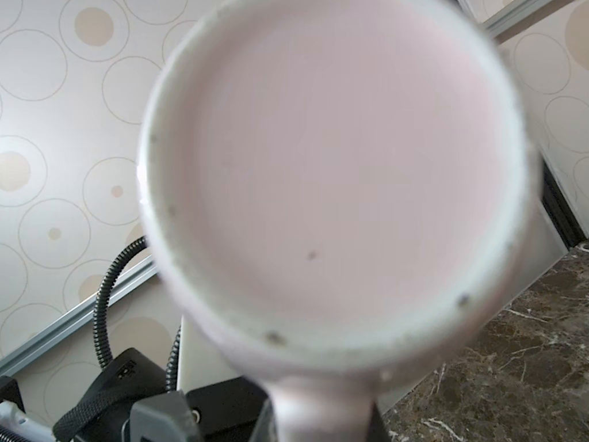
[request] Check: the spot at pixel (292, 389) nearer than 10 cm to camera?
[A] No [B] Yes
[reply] B
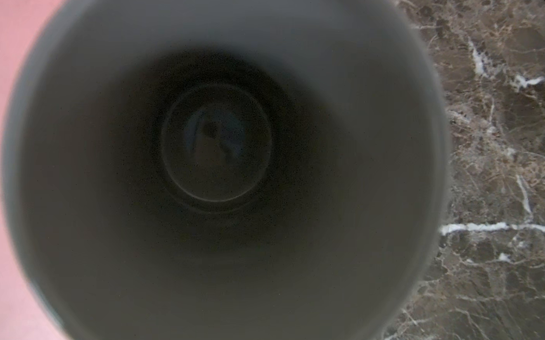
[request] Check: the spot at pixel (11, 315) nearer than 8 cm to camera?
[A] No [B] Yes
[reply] A
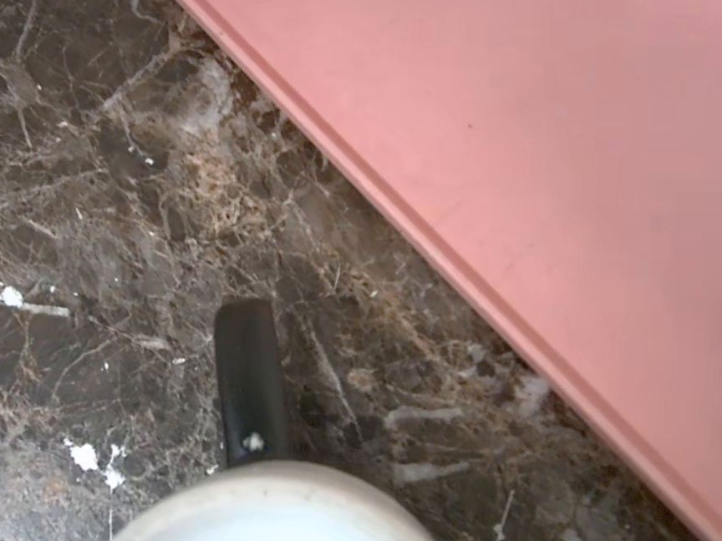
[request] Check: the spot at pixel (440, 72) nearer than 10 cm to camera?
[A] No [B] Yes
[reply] A
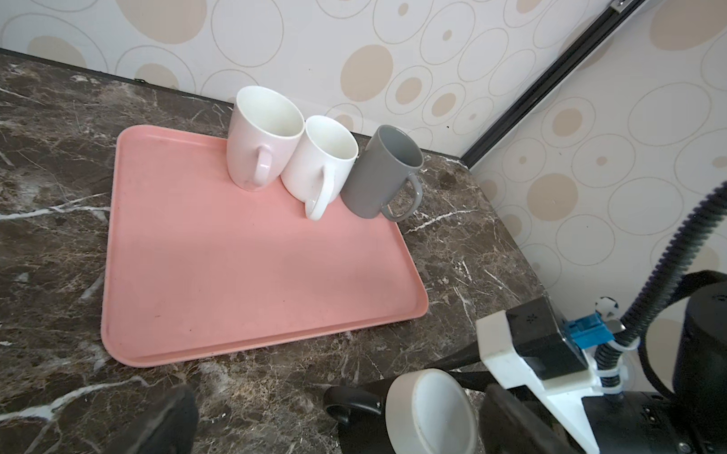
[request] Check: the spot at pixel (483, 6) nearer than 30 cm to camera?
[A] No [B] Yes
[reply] A
